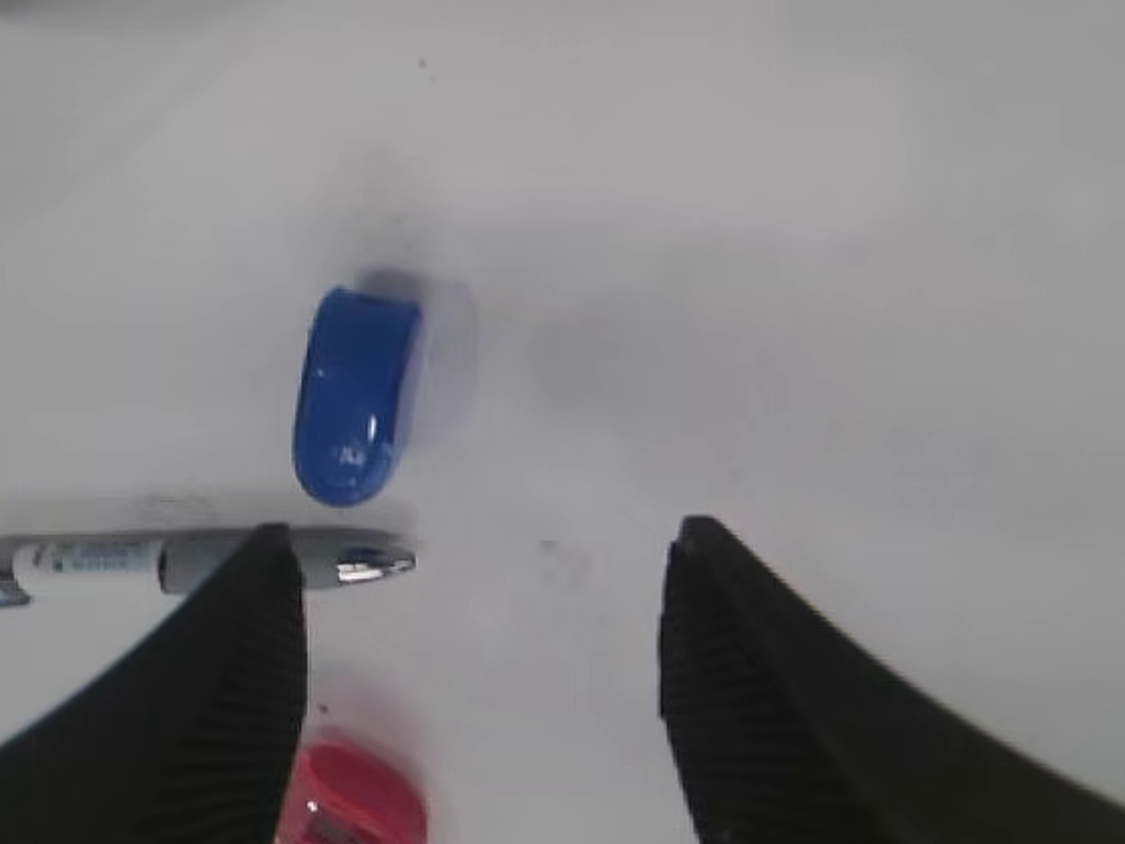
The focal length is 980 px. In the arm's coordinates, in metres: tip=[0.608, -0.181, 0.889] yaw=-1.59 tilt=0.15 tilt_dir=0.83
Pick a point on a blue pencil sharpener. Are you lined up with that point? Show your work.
Blue pencil sharpener: at (358, 364)
Where the gripper would land: (518, 317)
Offset right in the picture ≈ -0.028 m
Offset up in the picture ≈ 0.000 m
Picture right, in the arm's axes = (cos(yaw), sin(yaw)) = (cos(-1.59), sin(-1.59)) = (-0.019, -1.000)
Picture up, in the arm's axes = (-sin(yaw), cos(yaw)) = (1.000, -0.019)
Move = offset right * picture right + offset up * picture up = -0.028 * (-0.019, -1.000) + 0.000 * (1.000, -0.019) = (0.001, 0.028) m
Target = tip + move = (0.608, -0.181) + (0.001, 0.028) = (0.609, -0.153) m
Length of the move = sqrt(0.001^2 + 0.028^2) = 0.028 m
Lined up (within 0.02 m)? 0.028 >= 0.02, so no
